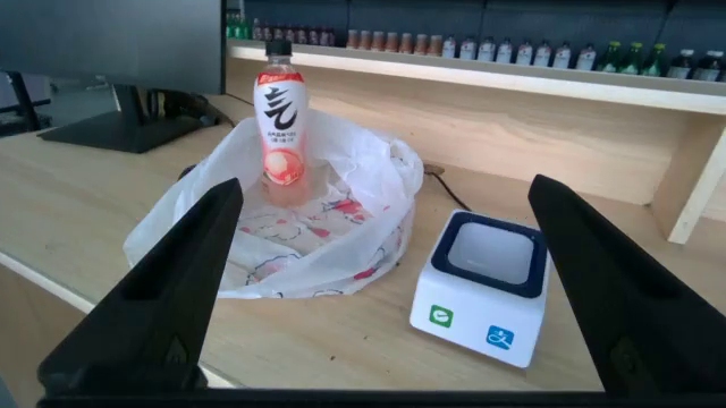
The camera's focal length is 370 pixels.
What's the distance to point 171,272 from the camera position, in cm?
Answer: 8.1 cm from the camera.
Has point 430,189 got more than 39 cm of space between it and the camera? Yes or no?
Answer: Yes.
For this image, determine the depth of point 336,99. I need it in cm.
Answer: 70.6 cm, roughly.
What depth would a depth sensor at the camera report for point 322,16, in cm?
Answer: 207.2 cm, roughly.
